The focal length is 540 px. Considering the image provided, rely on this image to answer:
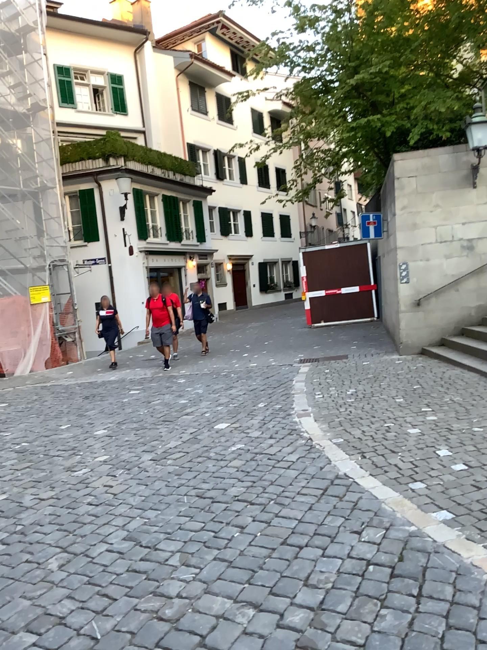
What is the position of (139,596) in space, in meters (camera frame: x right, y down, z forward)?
(-0.49, 1.32, 2.55)

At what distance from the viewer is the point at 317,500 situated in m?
3.50

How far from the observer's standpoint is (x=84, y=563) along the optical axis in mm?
2904

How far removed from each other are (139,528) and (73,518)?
0.53m

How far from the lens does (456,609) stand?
2.26m

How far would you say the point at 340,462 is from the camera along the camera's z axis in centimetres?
419

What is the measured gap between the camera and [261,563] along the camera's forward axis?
9.01 ft

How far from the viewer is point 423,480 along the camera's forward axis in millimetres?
3645

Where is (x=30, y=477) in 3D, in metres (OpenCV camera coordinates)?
(-1.73, 1.30, 4.40)

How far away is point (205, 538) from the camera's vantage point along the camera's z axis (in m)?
3.08

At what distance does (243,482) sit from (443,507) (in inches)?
55.1

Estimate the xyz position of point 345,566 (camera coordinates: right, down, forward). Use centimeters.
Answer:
(50, 122, 265)

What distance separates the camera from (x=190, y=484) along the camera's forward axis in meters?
3.96

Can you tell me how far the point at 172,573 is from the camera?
273cm
